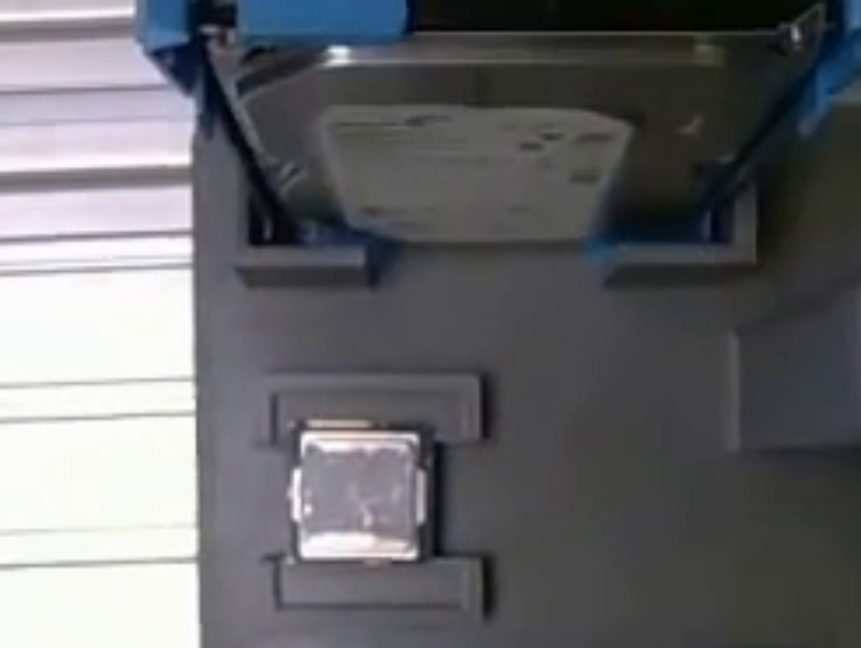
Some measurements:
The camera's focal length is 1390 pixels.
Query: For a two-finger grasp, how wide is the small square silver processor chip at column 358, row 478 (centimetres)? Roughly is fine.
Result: Somewhere near 3 cm.
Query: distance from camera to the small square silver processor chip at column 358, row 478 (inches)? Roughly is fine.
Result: 14 in from the camera.
